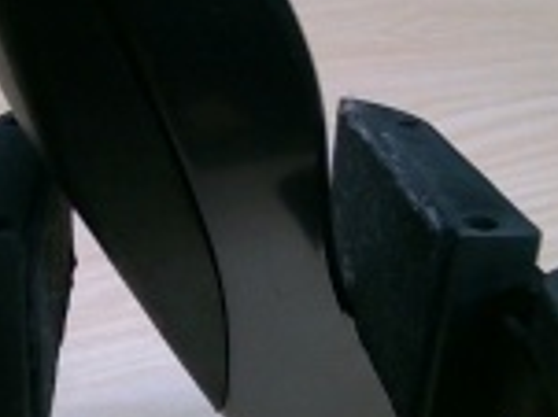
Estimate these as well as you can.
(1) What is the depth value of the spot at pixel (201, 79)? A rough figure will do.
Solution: Around 7cm
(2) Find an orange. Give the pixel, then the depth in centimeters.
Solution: Not visible
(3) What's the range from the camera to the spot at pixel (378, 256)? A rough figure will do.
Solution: Around 10cm
